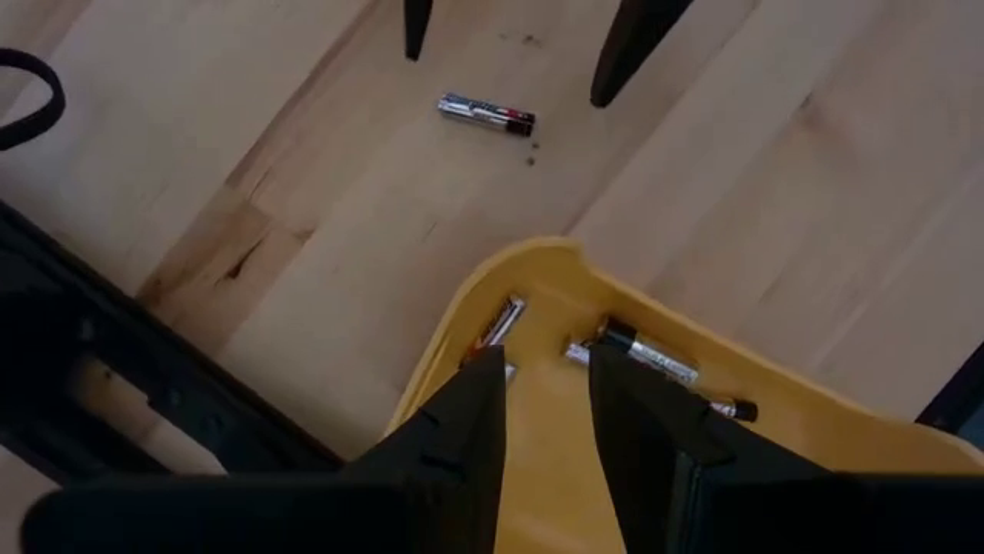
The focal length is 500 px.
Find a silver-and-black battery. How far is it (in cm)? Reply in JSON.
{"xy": [514, 122], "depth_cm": 22.6}
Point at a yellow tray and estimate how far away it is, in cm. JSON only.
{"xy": [555, 508], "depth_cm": 24.2}
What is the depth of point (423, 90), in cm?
22.7
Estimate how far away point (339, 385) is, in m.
0.236
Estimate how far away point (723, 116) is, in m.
0.234
